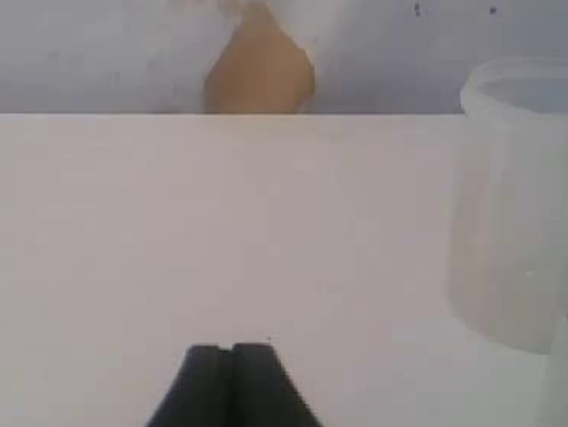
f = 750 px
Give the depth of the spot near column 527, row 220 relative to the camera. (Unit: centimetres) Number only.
39.7
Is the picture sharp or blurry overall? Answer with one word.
Blurry
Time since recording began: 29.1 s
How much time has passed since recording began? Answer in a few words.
29.1 seconds
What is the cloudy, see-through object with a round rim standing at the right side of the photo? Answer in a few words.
A translucent plastic container
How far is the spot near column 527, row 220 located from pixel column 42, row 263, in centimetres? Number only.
29.4
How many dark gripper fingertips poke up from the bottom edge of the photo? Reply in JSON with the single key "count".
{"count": 2}
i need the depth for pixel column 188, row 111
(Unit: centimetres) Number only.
75.7
